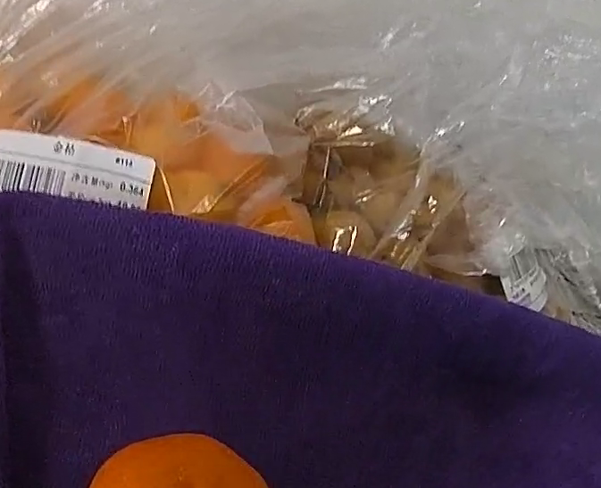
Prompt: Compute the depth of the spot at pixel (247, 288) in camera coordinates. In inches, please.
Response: The spot at pixel (247, 288) sits about 6.1in away.

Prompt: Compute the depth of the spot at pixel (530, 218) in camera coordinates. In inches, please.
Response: The spot at pixel (530, 218) sits about 8.3in away.

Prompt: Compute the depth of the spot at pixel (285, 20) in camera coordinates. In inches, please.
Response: The spot at pixel (285, 20) sits about 8.0in away.

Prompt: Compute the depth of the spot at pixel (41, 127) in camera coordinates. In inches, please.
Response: The spot at pixel (41, 127) sits about 6.5in away.

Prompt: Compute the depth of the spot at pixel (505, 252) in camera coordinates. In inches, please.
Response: The spot at pixel (505, 252) sits about 8.0in away.

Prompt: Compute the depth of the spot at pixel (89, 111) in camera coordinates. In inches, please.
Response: The spot at pixel (89, 111) sits about 6.7in away.

